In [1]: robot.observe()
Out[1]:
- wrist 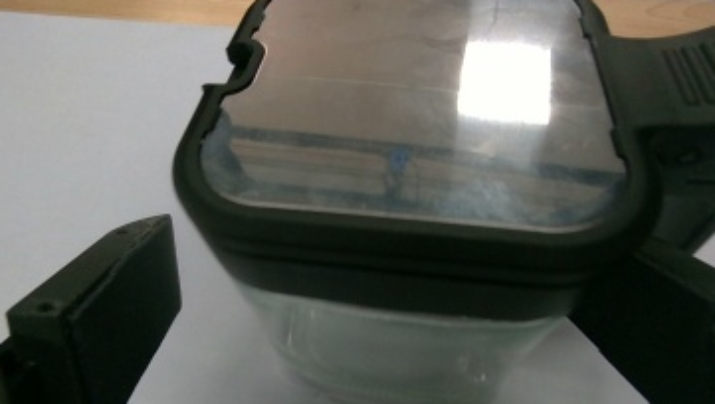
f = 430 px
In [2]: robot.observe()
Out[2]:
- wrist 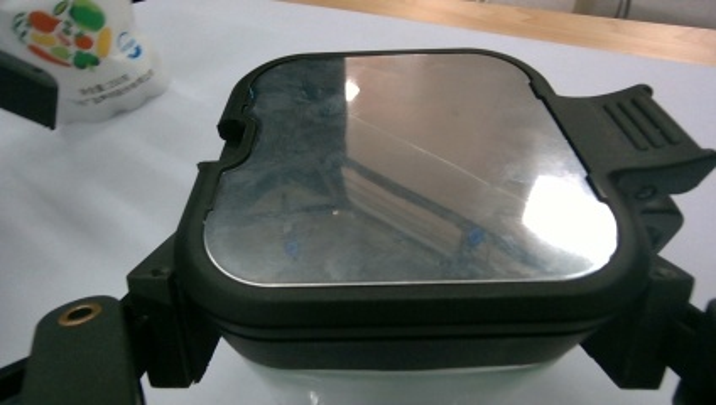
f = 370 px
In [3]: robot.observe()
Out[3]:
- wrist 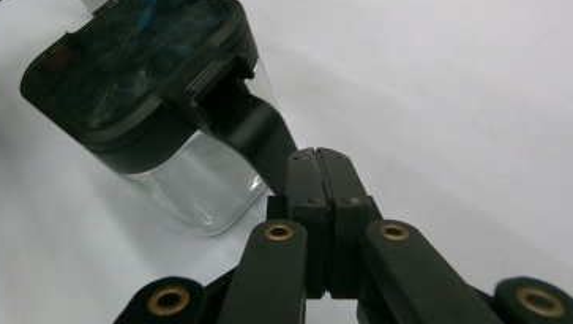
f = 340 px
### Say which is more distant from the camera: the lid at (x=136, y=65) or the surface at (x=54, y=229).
The surface at (x=54, y=229).

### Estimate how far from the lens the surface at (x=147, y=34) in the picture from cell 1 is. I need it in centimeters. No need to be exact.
Approximately 25 centimetres.

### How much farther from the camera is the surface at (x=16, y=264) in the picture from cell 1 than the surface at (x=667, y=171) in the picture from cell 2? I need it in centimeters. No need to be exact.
8 centimetres.

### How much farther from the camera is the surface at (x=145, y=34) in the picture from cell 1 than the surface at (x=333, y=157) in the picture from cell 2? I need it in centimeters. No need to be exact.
17 centimetres.

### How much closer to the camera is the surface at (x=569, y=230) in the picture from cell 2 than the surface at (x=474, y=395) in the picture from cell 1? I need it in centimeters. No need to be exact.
6 centimetres.

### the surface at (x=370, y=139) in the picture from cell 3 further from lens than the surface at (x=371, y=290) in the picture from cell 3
Yes.

